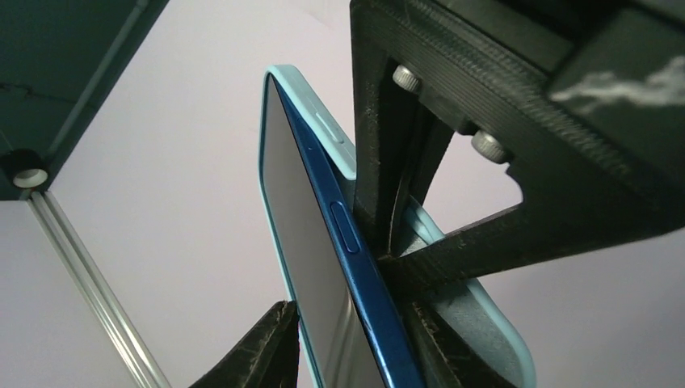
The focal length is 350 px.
Query: Give the depth of the point at <435, 159> relative to the camera. Use cm. Roughly is fine. Just the number.
Result: 10
Query: If I'm looking through this camera, how far away is the point at <119, 90> (cm)? Roughly is fine. Just the number.
Result: 61
Query: in the picture how much farther away the point at <150, 321> is than the point at <359, 289>
Use cm. Roughly is fine. Just the number.
Result: 51
Query: Straight-line distance, the point at <114, 161> to the point at <359, 289> (cm)? Roughly is fine. Just the number.
Result: 68
Query: Judging by depth only, is the point at <409, 240> nearer to the viewer than the point at <572, 261>? Answer yes or no.
Result: Yes.
Query: So how far away from us is the point at <114, 161> in this picture (cm)? Roughly is fine. Just the number.
Result: 62
Query: How far from the point at <572, 261> is the point at <409, 240> (cm)? Roughly is fine. Just the number.
Result: 36
Query: What's the distance between the point at <119, 90> and the point at <435, 159> (cm)? Roughly is fine. Just the number.
Result: 69
